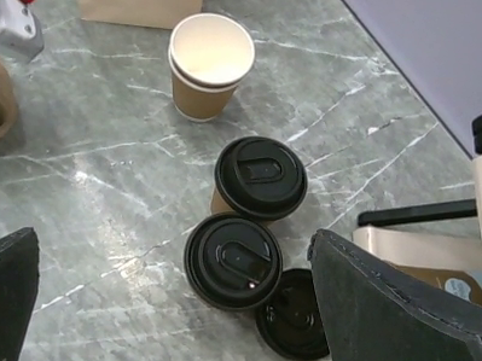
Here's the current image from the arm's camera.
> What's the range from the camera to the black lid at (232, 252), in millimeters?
About 417 mm from the camera.
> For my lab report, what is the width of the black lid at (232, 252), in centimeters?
Something like 8.8 cm.
